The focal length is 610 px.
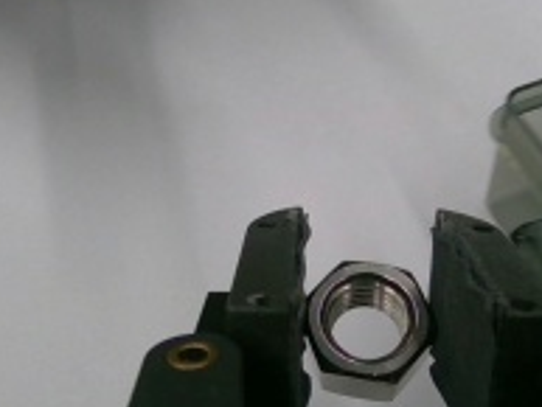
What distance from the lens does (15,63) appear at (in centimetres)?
23.9

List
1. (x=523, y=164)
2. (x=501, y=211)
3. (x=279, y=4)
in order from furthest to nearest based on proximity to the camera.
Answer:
(x=279, y=4)
(x=501, y=211)
(x=523, y=164)

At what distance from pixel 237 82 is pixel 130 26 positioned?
58 millimetres

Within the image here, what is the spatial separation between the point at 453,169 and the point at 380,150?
0.023 meters

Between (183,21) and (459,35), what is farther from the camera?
(183,21)

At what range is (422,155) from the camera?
18.4 cm

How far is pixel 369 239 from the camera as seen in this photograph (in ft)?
0.557

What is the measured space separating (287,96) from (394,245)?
6.8cm

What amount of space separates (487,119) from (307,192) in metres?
0.062

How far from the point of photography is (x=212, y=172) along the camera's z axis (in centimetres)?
19.2

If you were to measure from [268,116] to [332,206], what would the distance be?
0.141 ft

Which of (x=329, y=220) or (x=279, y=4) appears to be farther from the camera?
(x=279, y=4)

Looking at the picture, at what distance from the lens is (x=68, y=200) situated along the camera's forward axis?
0.637ft

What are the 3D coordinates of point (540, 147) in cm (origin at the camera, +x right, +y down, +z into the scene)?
(5.7, -1.2, 12.7)

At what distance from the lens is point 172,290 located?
0.557 feet

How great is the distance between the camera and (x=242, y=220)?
180 mm

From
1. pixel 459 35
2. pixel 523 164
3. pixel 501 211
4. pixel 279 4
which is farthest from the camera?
pixel 279 4

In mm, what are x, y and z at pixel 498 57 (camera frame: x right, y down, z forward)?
(77, -50, 203)

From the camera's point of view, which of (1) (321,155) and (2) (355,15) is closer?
(1) (321,155)

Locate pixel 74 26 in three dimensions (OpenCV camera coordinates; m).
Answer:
(-0.077, -0.070, 0.247)

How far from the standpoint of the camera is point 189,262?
17.4 centimetres

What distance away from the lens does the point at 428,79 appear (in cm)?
20.2

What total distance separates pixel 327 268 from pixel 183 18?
0.412 feet
